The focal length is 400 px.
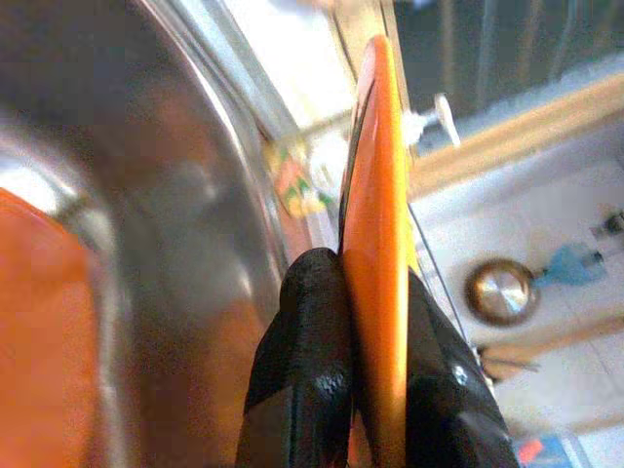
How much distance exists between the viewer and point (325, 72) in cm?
43.9

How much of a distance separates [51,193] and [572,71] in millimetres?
795

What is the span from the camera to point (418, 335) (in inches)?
2.41

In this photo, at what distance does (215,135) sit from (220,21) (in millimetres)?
104

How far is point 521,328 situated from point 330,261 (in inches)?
33.37

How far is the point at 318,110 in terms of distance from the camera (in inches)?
18.93

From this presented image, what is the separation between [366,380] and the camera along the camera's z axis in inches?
2.46

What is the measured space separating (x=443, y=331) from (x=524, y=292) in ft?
2.692

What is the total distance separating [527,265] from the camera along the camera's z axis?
0.833 metres

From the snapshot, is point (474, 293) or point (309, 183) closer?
point (309, 183)

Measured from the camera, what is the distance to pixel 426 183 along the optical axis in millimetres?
776

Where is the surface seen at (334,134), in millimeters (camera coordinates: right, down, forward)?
(18, -93, 368)

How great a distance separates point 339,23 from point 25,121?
0.962ft

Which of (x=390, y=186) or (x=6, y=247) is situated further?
(x=6, y=247)

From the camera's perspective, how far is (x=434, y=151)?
0.762 metres

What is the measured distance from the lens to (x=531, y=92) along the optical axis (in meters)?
0.715

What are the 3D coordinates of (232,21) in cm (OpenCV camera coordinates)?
(-7.3, -18.7, 34.6)

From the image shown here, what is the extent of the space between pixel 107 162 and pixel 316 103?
0.832 feet

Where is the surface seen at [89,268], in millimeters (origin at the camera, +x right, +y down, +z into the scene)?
(-176, 26, 308)

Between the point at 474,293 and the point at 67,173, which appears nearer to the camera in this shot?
the point at 67,173

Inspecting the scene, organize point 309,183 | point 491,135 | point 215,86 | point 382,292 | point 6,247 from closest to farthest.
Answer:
point 382,292 < point 6,247 < point 215,86 < point 309,183 < point 491,135

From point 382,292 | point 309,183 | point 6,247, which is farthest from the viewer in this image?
point 309,183

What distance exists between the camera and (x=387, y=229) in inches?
2.38
